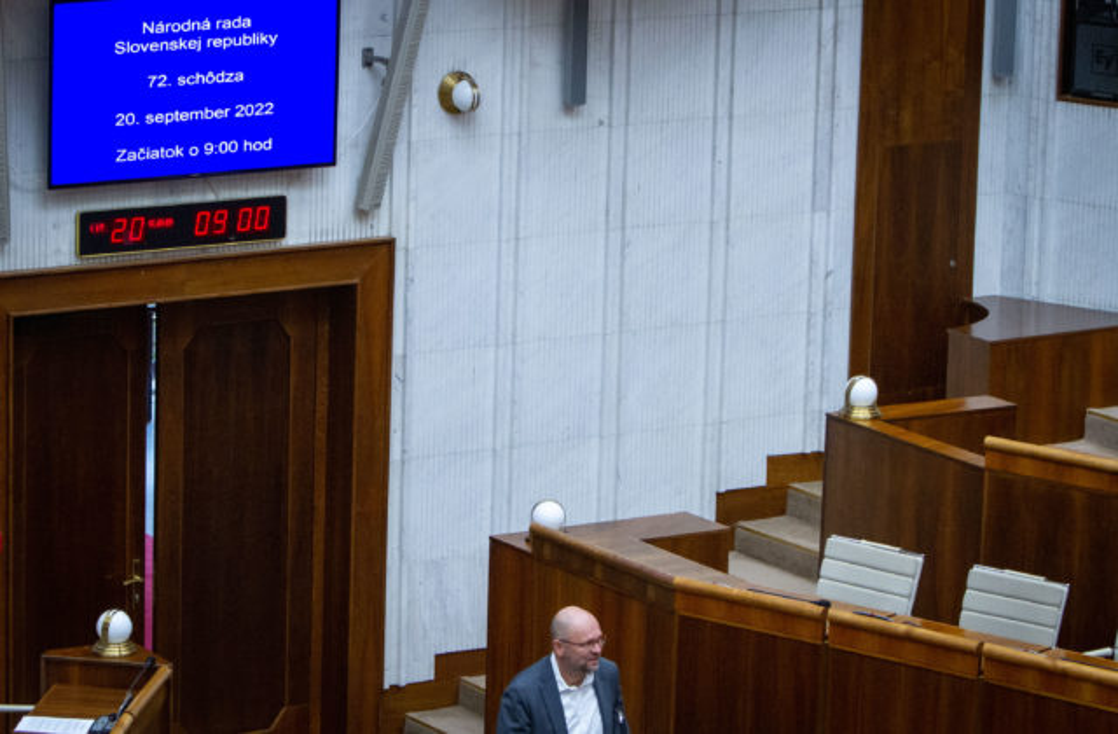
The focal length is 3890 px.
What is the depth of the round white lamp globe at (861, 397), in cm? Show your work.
Opposite edges: (861, 375), (861, 419)
True span ≈ 17.5 cm
Span in the image = 419 − 375 = 44 px
Depth = focal length × true span ÷ span in the image = 3890 × 17.5 ÷ 44 = 1547.2 cm
